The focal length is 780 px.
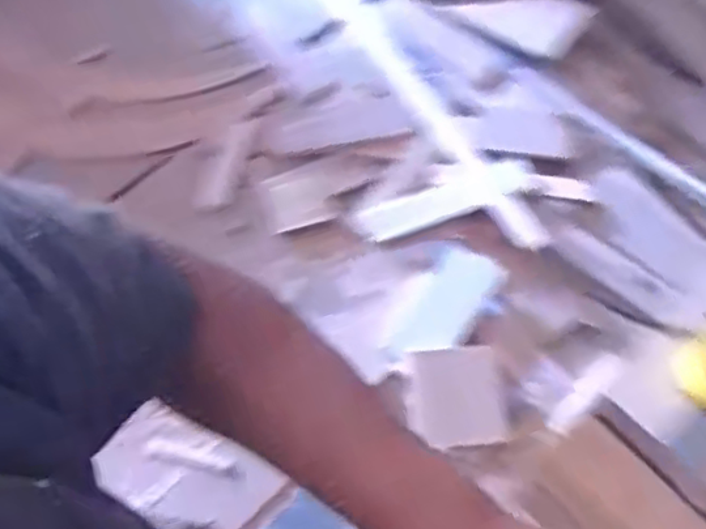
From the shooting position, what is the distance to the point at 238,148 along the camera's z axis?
160.3 centimetres

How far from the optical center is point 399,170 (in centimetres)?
155.4

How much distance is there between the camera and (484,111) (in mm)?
1652

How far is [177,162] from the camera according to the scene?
160.5 cm

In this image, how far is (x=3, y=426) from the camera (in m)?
0.316

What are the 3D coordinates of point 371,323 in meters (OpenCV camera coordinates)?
(0.036, 0.111, 1.475)

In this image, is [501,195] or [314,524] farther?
[501,195]

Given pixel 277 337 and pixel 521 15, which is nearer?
pixel 277 337

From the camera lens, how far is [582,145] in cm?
158.0

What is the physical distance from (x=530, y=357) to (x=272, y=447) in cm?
118.7

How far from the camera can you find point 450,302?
1.450 m

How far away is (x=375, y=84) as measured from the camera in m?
1.668

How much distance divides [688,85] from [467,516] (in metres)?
1.507

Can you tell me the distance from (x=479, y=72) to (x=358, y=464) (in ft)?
4.602

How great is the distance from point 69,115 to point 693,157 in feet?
4.284

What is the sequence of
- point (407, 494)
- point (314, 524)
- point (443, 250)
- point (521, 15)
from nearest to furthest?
point (407, 494) < point (314, 524) < point (443, 250) < point (521, 15)

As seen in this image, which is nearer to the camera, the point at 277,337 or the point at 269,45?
the point at 277,337

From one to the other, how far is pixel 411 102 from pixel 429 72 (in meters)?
0.082

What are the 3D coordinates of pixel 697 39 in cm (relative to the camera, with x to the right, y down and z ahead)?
(70.9, -46.2, 158.0)

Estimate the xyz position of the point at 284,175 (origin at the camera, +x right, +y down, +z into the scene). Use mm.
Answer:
(-139, -181, 1588)

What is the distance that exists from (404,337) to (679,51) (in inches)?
33.09

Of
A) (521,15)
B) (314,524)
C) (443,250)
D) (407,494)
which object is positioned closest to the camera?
(407,494)

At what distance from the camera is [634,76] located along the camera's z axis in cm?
166.6
